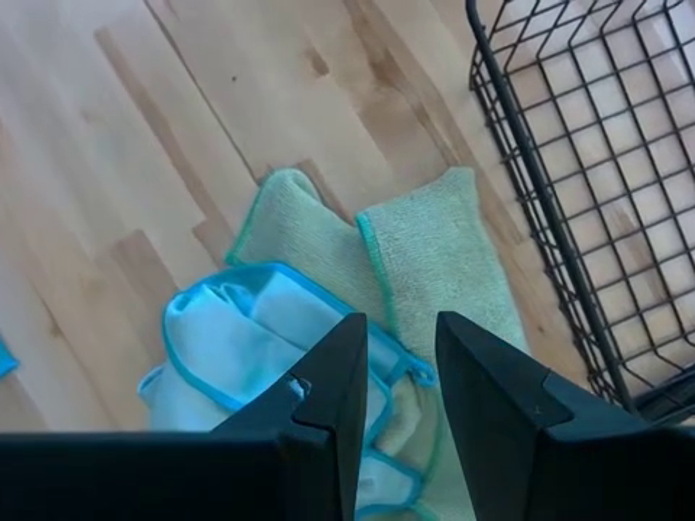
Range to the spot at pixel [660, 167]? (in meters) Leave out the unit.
0.333
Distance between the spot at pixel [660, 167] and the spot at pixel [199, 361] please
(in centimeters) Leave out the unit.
34.5
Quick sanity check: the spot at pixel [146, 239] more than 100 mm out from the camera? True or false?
True.
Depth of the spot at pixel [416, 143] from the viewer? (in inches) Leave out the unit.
13.2
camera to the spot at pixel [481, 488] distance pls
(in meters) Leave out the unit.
0.080
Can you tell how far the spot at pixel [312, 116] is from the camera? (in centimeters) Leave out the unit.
33.7
